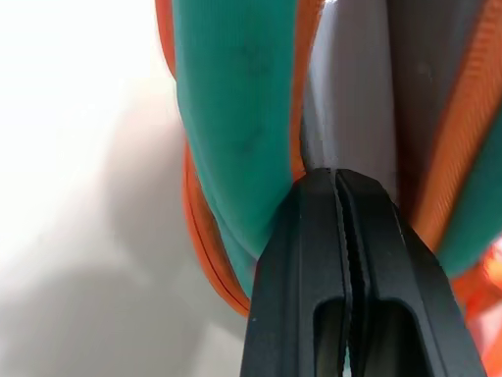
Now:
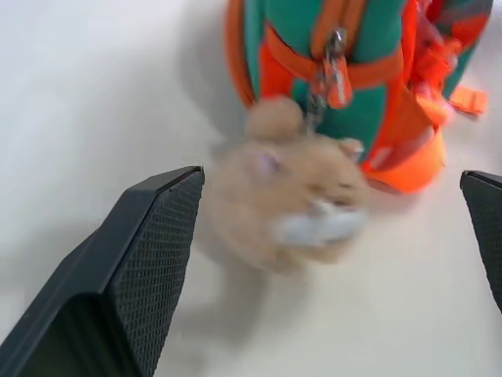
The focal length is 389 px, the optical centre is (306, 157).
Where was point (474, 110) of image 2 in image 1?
hidden
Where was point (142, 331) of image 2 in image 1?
on the gripper
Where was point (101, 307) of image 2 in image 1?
on the gripper
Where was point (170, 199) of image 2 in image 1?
on the gripper
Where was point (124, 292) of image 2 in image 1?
on the gripper
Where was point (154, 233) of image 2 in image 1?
on the gripper
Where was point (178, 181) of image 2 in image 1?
on the gripper
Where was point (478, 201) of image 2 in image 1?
on the gripper
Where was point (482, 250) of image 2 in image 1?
on the gripper
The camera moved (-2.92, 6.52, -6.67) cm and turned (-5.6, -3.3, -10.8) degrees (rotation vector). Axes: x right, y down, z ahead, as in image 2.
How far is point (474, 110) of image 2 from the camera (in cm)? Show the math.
In image 1: hidden, so can't triangulate
Estimated depth ≈ 33.6 cm
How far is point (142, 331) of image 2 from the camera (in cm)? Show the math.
In image 1: it moves with the camera, so can't triangulate
Estimated depth ≈ 6.6 cm
